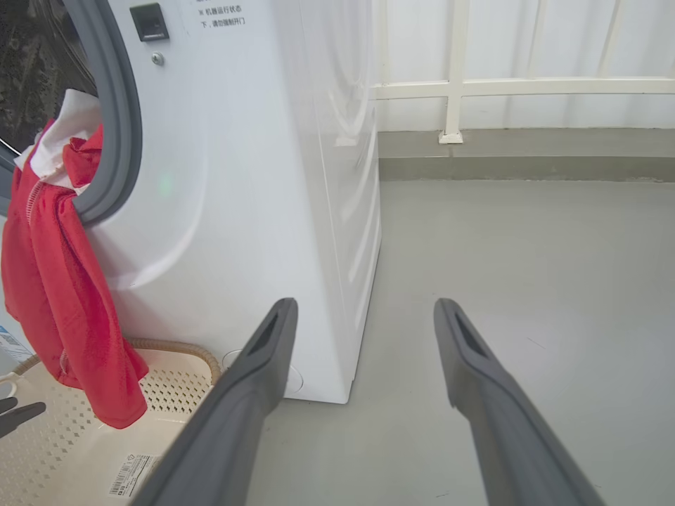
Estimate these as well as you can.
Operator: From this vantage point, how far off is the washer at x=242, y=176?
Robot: Approx. 25.7 cm
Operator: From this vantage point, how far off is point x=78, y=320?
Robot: Approx. 33.0 cm
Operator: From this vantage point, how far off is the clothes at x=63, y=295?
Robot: Approx. 32.1 cm
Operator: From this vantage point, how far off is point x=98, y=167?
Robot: Approx. 29.7 cm
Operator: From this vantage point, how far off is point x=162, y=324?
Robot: Approx. 39.3 cm
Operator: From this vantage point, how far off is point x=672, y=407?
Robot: Approx. 38.0 cm
